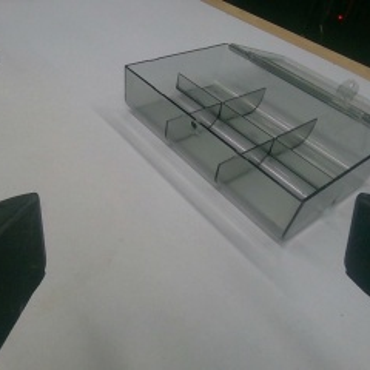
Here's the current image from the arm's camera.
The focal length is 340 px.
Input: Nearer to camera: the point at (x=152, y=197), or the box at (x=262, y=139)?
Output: The point at (x=152, y=197), it seems.
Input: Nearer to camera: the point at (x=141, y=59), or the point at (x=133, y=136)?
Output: The point at (x=133, y=136), it seems.
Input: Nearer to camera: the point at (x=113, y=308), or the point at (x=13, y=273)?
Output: The point at (x=13, y=273), it seems.
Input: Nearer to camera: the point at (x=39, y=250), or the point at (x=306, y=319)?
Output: The point at (x=39, y=250), it seems.
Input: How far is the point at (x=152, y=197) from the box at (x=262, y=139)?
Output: Around 10.9 cm, point to point.
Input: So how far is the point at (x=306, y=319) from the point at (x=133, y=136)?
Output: roughly 18.6 cm
